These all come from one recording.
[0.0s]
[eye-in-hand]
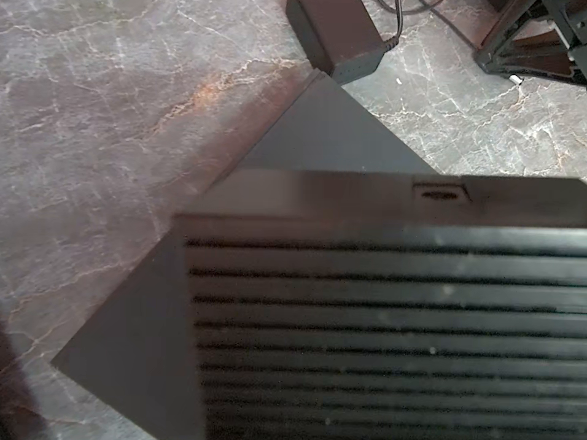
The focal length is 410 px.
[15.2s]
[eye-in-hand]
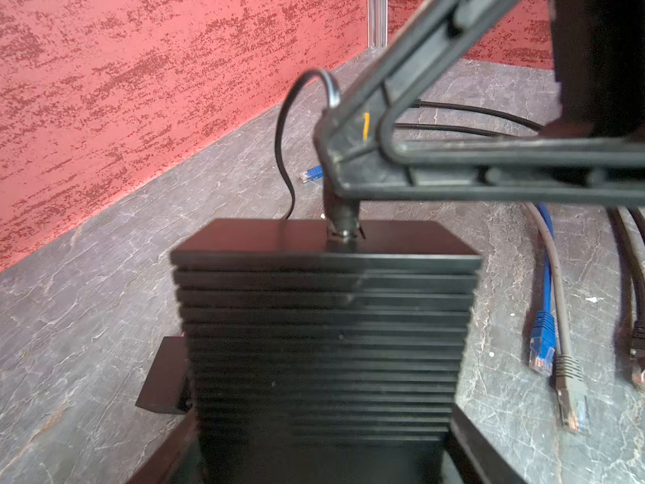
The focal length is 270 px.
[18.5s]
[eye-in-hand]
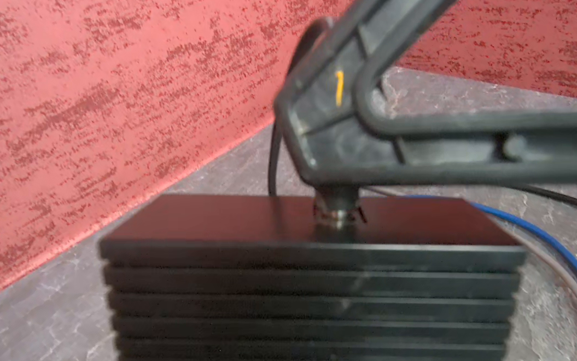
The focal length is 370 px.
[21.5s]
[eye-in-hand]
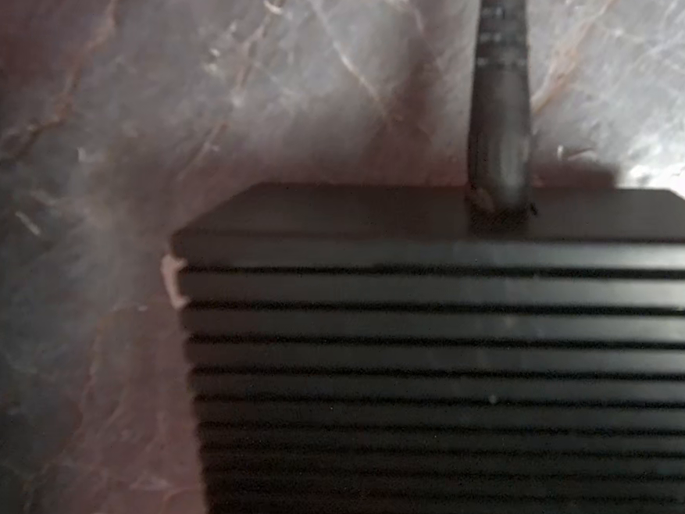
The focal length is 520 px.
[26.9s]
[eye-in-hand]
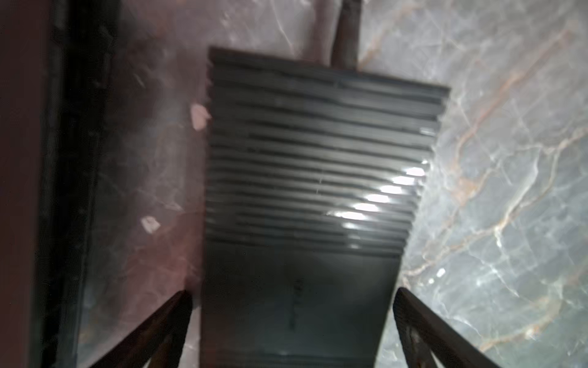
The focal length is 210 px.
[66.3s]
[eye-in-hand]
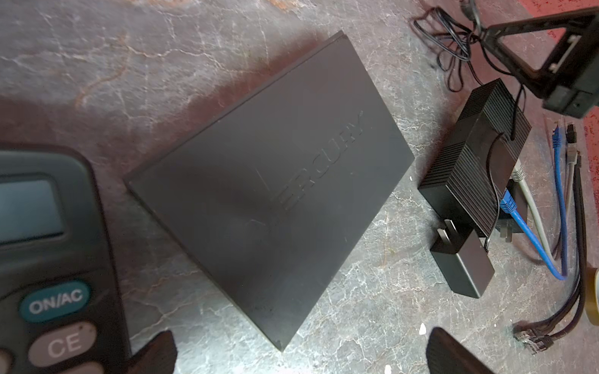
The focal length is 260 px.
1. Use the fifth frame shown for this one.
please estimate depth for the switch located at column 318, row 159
Roughly 60 mm from the viewpoint.
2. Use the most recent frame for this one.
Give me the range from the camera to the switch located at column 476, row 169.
About 237 mm from the camera.
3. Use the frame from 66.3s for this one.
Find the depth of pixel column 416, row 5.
284 mm from the camera.
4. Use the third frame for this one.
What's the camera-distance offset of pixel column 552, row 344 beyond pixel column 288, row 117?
Close to 185 mm.
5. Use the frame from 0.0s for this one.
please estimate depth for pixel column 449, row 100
247 mm.
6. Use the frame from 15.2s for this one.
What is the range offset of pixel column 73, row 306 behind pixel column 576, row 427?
Roughly 130 mm farther from the camera.
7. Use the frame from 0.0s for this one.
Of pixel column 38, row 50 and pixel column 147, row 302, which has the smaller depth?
Pixel column 147, row 302 sits closer.
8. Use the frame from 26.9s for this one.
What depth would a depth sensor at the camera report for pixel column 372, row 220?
Looks like 66 mm.
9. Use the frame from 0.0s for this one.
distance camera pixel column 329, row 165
About 202 mm.
